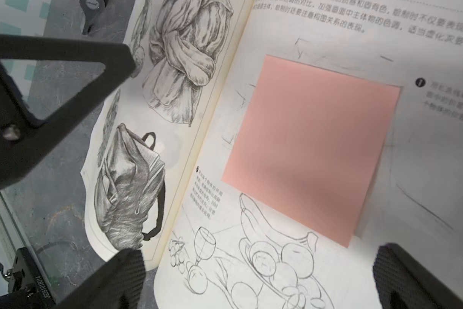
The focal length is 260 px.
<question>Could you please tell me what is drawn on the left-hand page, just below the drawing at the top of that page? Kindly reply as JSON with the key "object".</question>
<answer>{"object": "drawing of a bag with a strap"}</answer>
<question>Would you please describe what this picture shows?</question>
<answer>An open book of pencil drawings and Chinese text lies on a grey surface with a pink square of paper on its right-hand page, and dark gripper parts appear at the edges of the view.</answer>
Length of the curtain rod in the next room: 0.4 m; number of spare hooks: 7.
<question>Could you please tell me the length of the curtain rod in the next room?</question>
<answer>The curtain rod in the next room is 0.4 m long.</answer>
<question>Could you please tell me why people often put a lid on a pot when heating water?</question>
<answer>A lid keeps heat and steam in, so the water heats up faster.</answer>
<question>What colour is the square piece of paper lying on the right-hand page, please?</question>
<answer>Light pink</answer>
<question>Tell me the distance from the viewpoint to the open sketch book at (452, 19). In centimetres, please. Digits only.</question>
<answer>12.2</answer>
